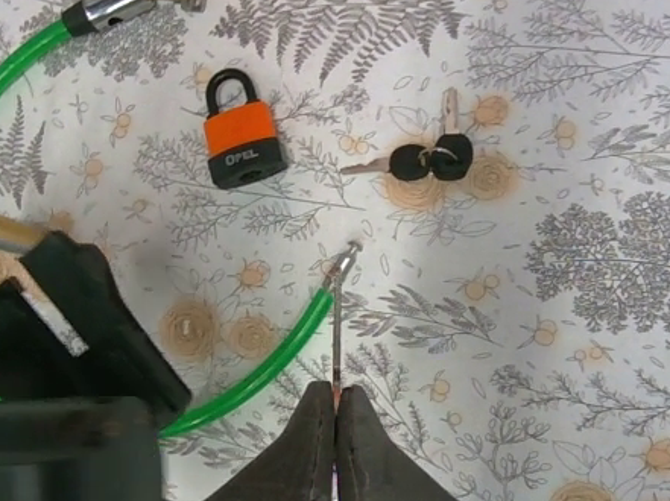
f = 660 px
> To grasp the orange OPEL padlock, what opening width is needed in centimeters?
4 cm
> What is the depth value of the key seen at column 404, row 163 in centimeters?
39 cm
